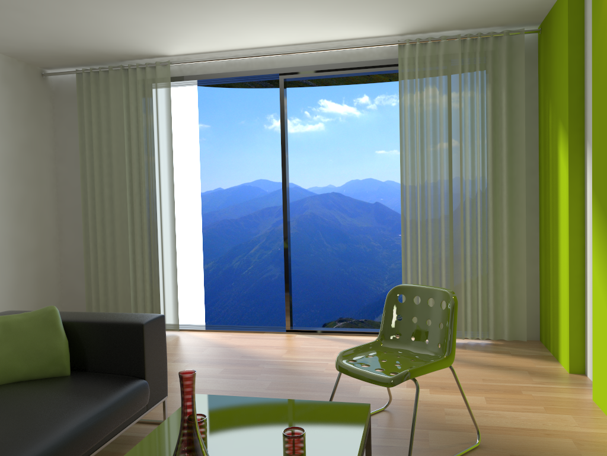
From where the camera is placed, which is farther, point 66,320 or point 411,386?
point 411,386

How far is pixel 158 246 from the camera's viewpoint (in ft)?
16.7

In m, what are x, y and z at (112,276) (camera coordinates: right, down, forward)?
(-1.89, 0.48, 5.21)

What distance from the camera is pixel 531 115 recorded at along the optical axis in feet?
14.6

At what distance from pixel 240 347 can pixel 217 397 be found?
7.15 ft

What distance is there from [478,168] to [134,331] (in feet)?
10.1

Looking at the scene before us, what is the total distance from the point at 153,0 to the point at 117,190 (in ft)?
6.83

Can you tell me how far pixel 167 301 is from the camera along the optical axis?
16.6 ft

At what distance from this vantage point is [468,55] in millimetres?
4382

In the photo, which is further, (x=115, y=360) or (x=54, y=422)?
(x=115, y=360)

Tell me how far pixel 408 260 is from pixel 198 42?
263cm

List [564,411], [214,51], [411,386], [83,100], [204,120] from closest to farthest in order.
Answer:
[564,411], [411,386], [214,51], [83,100], [204,120]

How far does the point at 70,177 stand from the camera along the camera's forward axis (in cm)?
539

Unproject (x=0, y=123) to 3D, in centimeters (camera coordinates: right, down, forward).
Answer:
(-272, -93, 472)

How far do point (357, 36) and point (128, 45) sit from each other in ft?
6.51

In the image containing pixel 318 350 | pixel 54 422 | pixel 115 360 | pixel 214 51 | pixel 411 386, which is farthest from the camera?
pixel 214 51

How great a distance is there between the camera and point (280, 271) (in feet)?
36.7

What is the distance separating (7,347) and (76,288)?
300cm

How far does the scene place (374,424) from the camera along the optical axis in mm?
2878

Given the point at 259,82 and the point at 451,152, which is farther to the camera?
the point at 259,82

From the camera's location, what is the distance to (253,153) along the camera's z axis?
11051 mm

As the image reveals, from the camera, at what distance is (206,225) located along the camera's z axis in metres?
10.8

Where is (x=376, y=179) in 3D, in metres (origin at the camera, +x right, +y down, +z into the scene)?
(1.50, -1.01, 10.88)
